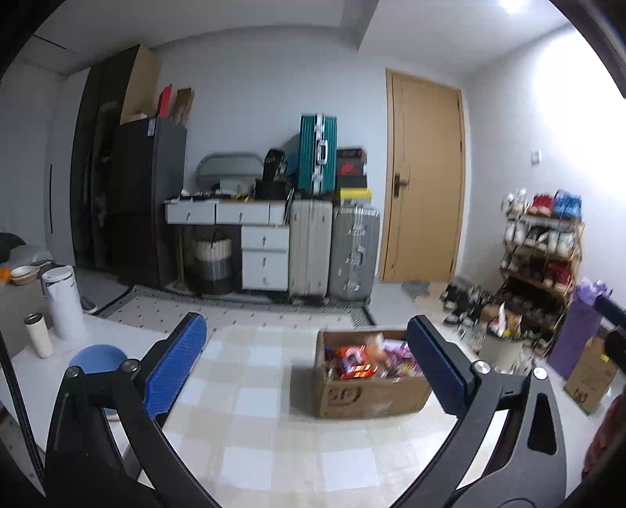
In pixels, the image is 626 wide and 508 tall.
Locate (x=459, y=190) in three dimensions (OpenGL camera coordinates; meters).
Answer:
(1.855, 0.688, -2.449)

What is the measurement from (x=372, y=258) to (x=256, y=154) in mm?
1465

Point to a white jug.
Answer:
(63, 301)

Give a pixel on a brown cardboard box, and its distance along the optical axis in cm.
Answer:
(368, 395), 38.1 cm

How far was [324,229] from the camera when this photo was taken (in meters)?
1.831

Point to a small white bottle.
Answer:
[37, 336]

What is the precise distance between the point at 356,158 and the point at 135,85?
7.993 ft

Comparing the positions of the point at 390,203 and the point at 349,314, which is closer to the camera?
the point at 349,314

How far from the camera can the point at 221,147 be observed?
2179mm

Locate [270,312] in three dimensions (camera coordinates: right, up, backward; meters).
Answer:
(-0.270, -0.490, -1.742)

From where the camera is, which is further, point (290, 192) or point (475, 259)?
point (475, 259)

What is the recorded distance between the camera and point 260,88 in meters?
2.074

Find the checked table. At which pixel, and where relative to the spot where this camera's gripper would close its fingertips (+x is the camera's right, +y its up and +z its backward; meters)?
(254, 422), offset (-0.103, -0.315, -0.246)

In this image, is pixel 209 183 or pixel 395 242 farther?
pixel 395 242

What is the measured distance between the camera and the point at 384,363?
0.433 meters

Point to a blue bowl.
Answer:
[98, 358]

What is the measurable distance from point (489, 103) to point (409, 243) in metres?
2.007

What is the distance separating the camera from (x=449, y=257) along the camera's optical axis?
8.607 feet

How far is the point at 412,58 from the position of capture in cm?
198.0

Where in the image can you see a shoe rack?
[540,258]

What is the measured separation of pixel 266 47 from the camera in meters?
1.956

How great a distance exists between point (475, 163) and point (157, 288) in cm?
370.4

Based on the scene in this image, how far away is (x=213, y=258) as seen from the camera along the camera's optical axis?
1.868 m
